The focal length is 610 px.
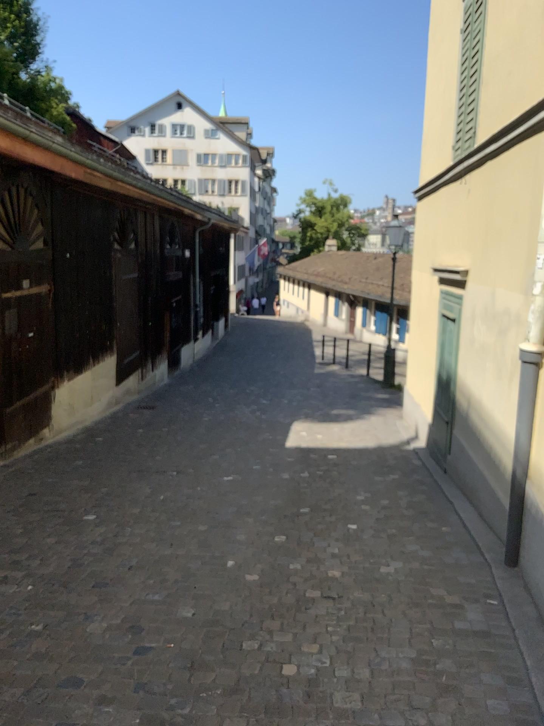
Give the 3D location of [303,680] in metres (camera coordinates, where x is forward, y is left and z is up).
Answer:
(2.62, -0.13, -1.37)

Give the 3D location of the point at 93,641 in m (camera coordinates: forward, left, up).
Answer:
(2.93, 0.86, -1.34)

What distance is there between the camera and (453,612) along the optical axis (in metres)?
3.23

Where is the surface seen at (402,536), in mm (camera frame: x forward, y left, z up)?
(4473, -947, -1282)

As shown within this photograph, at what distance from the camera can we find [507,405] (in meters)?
4.11

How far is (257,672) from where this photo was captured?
8.81ft

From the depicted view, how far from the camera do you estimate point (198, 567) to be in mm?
3898

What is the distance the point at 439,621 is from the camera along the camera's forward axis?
10.3ft

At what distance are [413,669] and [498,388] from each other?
223 cm

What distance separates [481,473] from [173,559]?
7.79 feet

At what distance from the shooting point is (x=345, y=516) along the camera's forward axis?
4.95m

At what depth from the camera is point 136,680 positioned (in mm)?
2600

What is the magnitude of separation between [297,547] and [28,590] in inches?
68.7

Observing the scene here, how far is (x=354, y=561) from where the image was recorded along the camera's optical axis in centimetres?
398

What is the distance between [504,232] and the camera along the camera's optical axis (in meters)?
4.47
